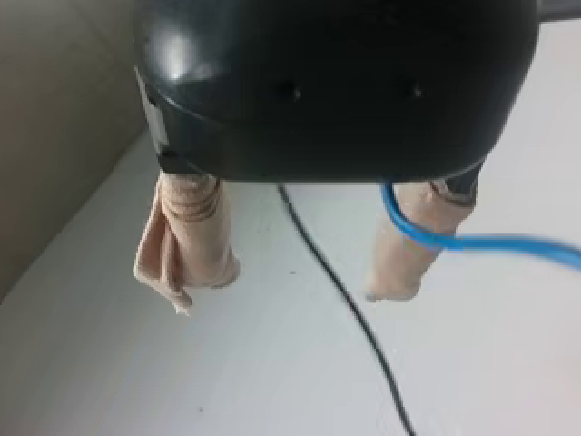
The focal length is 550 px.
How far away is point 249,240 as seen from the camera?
1.629 meters

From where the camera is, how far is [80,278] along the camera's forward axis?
1.904m

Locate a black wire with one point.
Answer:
(351, 300)

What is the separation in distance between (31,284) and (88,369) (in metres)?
0.631

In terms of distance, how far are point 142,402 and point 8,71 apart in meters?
1.274

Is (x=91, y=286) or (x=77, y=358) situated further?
(x=91, y=286)

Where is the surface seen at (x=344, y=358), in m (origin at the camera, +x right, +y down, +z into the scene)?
(0.119, 0.312, 1.218)

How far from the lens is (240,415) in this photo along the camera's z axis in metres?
1.242

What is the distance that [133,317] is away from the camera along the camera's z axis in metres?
1.641

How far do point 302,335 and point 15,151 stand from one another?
134.6 cm

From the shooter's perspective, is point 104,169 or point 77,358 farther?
point 104,169

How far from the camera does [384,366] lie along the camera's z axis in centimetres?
113.2

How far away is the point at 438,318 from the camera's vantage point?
1047 mm

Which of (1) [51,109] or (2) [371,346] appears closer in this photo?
(2) [371,346]

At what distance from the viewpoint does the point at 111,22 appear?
2223 millimetres

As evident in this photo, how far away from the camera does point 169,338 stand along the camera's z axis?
150.8cm

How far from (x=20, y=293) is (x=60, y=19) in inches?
40.66

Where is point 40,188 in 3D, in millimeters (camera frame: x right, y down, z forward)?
(-959, -115, 2102)
